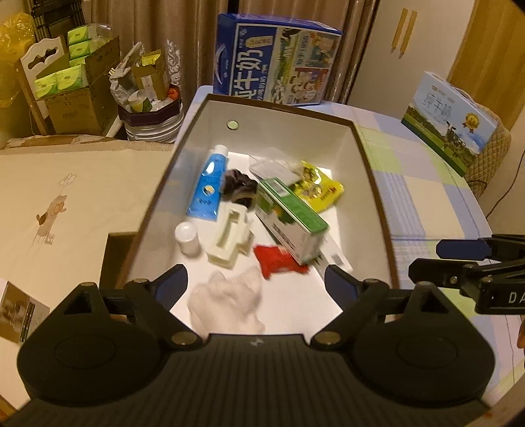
(1) If this photo were mirrored left to right, would the part of the box near (377, 197) end up on the right half?
Solution: no
(2) To push the box near (377, 197) off the nearer of the photo's left and right edges, which side of it do I poke, left or right?
Solution: left
